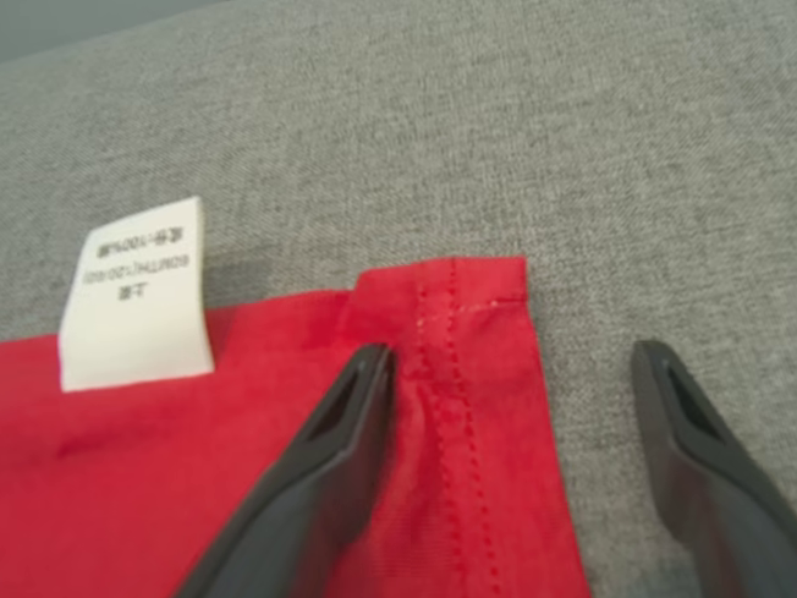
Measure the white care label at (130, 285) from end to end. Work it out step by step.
Real span ≈ 3.1 cm
Edge pixels: (126, 218), (137, 382)
Apparent span = √((137 - 126)² + (382 - 218)²) = 164 px
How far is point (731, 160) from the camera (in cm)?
11.5
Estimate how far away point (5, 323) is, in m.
0.122
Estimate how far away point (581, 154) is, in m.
0.121
